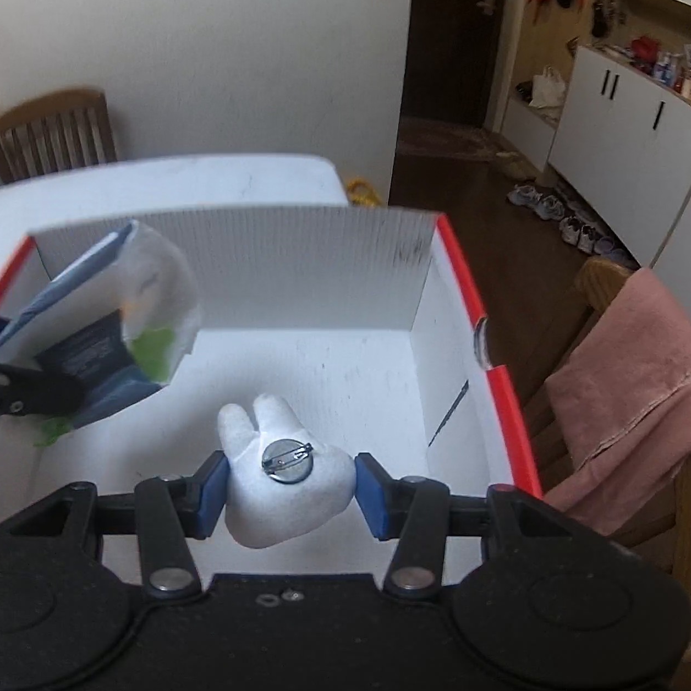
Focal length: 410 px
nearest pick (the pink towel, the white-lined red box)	the white-lined red box
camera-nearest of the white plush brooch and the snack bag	the white plush brooch
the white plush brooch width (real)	0.041 metres
